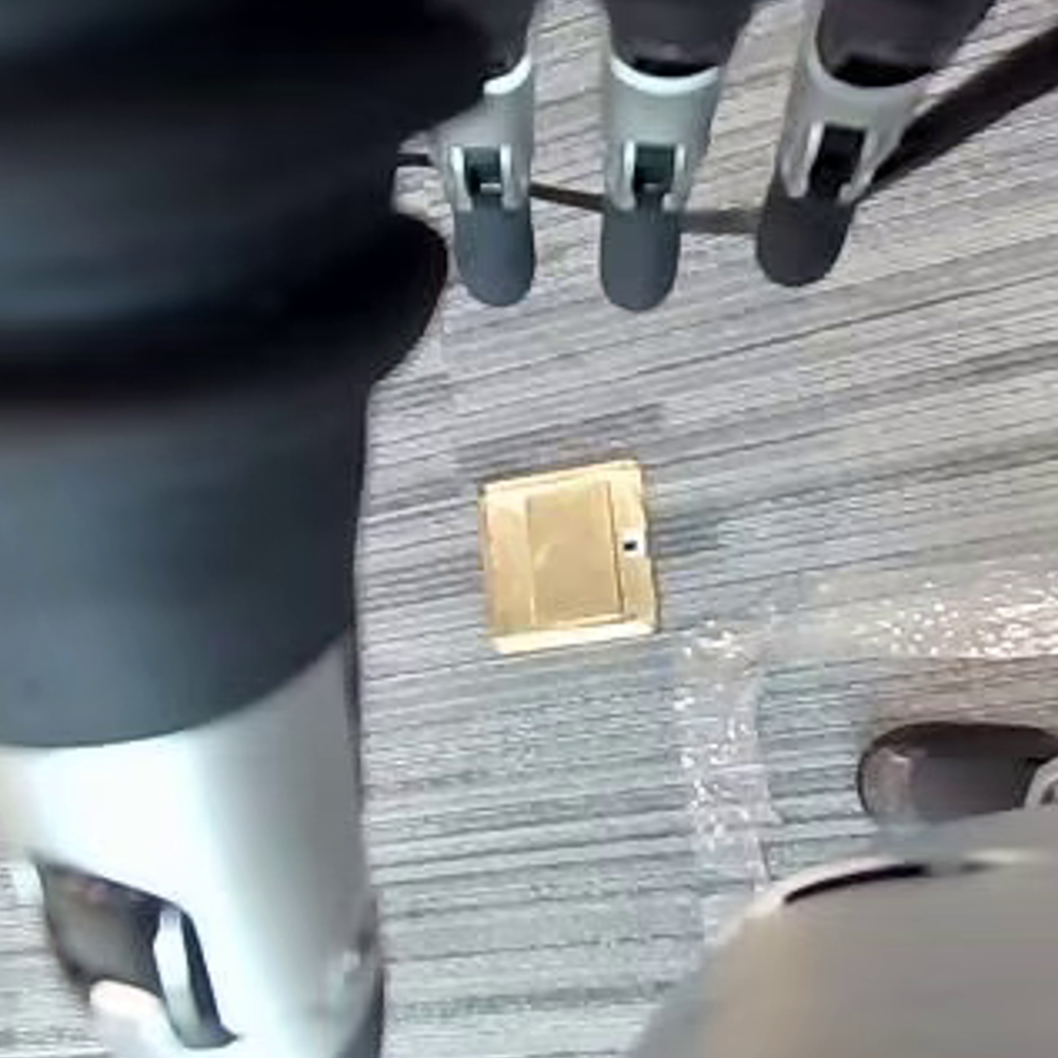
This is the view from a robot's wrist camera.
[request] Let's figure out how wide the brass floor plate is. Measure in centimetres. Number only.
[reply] 11.8
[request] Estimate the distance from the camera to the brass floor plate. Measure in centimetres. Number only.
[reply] 67.6
